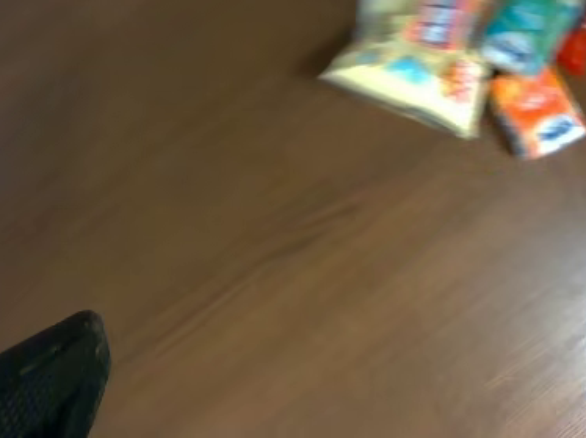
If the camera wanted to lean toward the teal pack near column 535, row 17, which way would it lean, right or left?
Right
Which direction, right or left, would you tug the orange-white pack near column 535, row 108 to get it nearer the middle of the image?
Left
